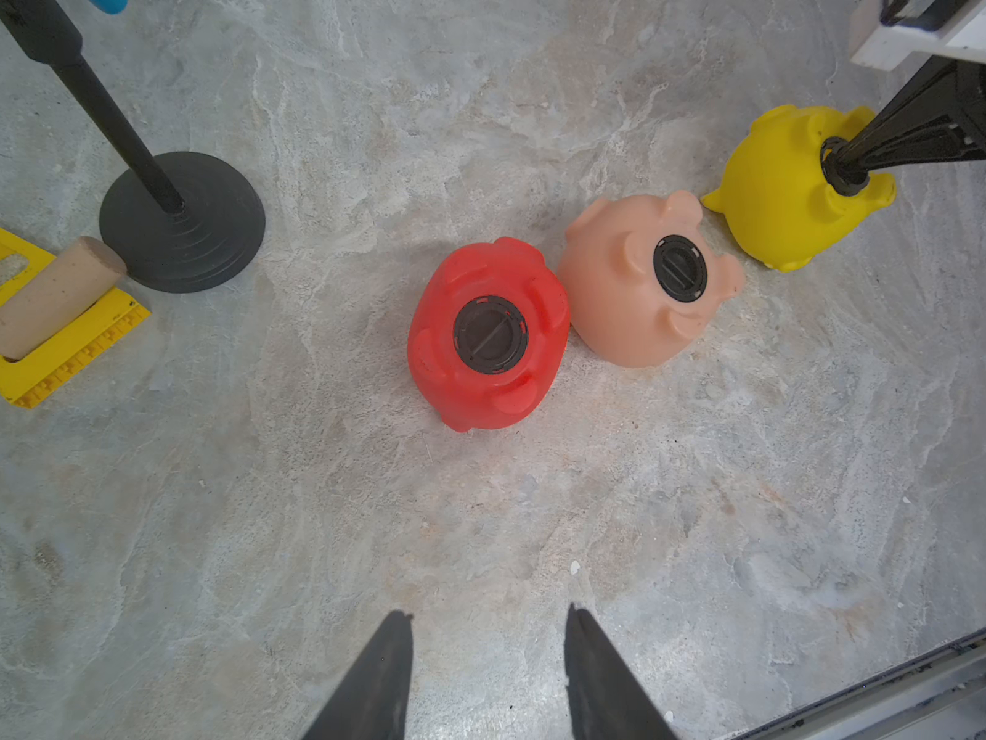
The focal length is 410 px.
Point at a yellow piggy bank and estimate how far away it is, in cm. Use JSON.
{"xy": [786, 211], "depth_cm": 34.8}
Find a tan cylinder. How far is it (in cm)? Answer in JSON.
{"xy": [87, 268], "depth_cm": 26.3}
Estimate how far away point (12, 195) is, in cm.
31.3
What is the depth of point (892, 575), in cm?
33.0
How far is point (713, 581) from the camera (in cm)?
30.9
